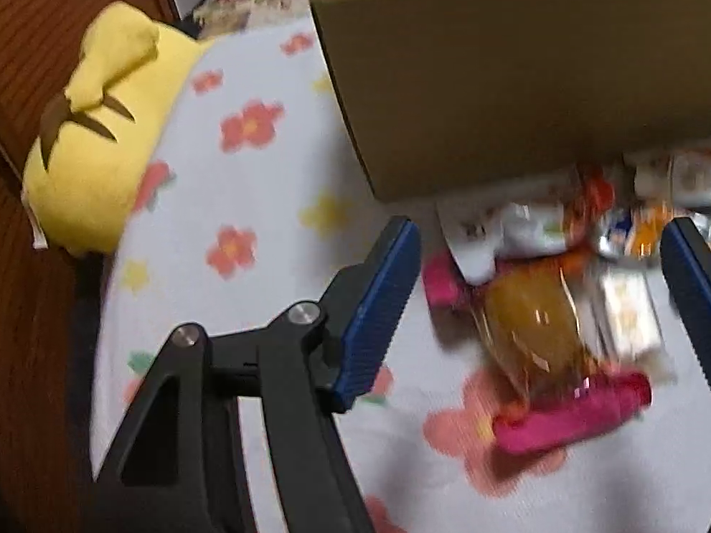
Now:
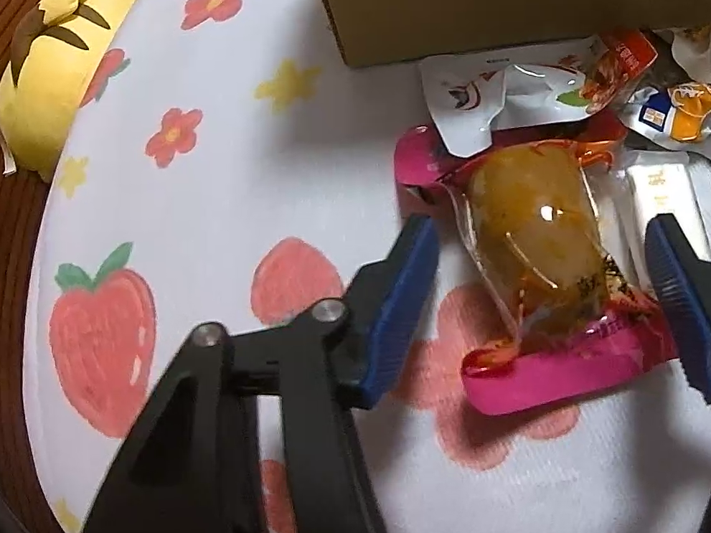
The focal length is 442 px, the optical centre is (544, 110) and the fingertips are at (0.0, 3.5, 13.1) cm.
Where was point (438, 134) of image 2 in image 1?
[455, 263]
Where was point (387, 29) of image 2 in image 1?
[409, 175]
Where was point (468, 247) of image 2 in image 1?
[487, 345]
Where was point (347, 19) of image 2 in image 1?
[377, 170]
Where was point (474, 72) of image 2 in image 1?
[479, 210]
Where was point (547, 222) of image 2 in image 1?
[539, 321]
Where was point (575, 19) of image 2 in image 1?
[560, 150]
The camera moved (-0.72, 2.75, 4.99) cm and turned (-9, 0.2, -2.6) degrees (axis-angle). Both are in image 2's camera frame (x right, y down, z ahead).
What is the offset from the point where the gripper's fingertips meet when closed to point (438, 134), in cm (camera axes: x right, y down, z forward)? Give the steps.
Match in image 1: (455, 263)
Lens distortion: too large to triangulate
Depth by eye ≈ 15.0 cm
Right of the camera = (x - centre x) · depth / focal length = (438 - 544) · 15.0 / 442 = -3.6 cm
Down from the camera = (y - centre y) · depth / focal length = (134 - 110) · 15.0 / 442 = 0.8 cm
Offset = (right, down, depth) - fingertips = (-3.6, 0.8, 15.0) - (0.0, 3.5, 13.1) = (-3.6, -2.7, 1.9) cm
Between the fingers? no
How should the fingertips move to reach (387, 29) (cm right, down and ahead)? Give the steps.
Match in image 1: (409, 175)
Lens distortion: too large to triangulate
Depth by eye ≈ 16.7 cm
Right of the camera ≈ -6.3 cm
Down from the camera ≈ -3.2 cm
Offset = (right, down, depth) - fingertips = (-6.3, -3.2, 16.7) - (0.0, 3.5, 13.1) = (-6.3, -6.7, 3.6) cm
Between the fingers? no
